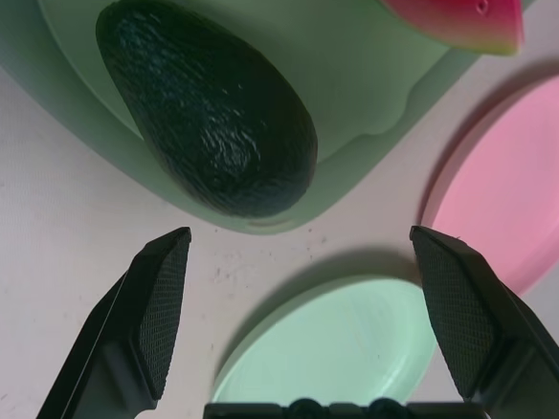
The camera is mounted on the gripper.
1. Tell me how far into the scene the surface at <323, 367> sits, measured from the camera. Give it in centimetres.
28.0 centimetres.
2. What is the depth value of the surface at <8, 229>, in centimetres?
16.5 centimetres.
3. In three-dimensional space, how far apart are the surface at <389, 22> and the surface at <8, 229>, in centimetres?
20.6 centimetres.
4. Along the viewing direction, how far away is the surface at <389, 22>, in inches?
7.5 inches.
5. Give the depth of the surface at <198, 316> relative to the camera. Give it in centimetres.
22.5 centimetres.
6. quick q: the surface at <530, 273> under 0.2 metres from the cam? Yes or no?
No.
